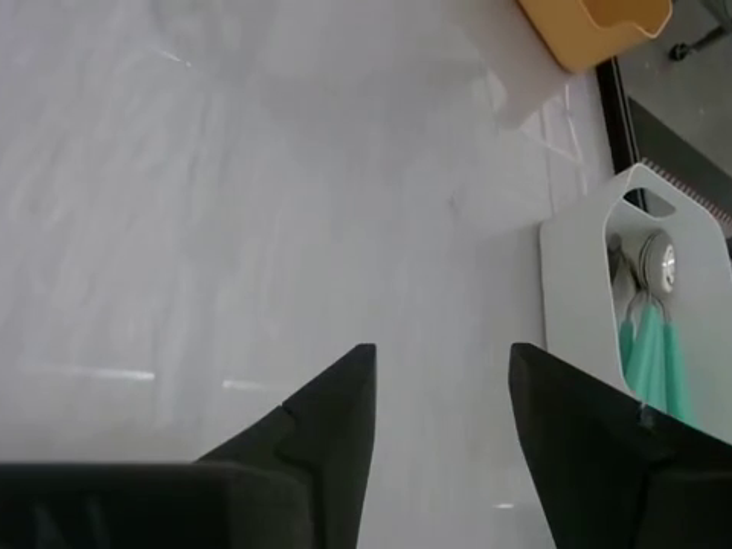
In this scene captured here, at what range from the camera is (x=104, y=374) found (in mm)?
186

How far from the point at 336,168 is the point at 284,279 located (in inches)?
3.00

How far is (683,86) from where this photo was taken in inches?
125.62

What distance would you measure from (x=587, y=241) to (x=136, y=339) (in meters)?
0.274

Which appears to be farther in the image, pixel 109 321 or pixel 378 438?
pixel 378 438

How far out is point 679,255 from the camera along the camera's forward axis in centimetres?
38.8

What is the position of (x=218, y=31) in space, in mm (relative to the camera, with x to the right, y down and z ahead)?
(-76, -126, 261)

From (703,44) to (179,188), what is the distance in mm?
4071

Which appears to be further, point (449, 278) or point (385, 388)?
point (449, 278)

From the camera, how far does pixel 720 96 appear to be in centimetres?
357.7

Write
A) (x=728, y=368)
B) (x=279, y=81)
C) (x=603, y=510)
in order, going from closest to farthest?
(x=603, y=510)
(x=279, y=81)
(x=728, y=368)

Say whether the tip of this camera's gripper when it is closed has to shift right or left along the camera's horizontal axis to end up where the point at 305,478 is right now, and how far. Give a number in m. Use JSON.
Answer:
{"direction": "left", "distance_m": 0.023}

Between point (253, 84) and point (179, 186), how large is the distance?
0.252ft

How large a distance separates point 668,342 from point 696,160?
3.253 metres

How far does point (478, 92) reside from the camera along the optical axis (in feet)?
1.256

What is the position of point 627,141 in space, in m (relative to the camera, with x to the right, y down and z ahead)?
(0.263, -0.134, 0.482)

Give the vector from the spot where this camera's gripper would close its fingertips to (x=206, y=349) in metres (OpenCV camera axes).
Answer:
(-0.083, 0.012, 0.100)

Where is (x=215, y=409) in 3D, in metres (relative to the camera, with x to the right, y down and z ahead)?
(-0.061, 0.055, 0.203)

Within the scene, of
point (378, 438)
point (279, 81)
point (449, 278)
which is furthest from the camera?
point (449, 278)

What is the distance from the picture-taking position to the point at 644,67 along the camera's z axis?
2881mm

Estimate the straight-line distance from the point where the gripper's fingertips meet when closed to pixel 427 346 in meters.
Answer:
0.171

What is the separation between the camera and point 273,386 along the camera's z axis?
0.220 meters

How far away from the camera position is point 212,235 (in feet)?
0.740

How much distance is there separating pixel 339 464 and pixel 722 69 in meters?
4.999

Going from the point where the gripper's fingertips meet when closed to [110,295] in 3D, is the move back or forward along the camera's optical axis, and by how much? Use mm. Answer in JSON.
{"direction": "forward", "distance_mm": 87}

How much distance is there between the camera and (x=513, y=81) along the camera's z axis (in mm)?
418
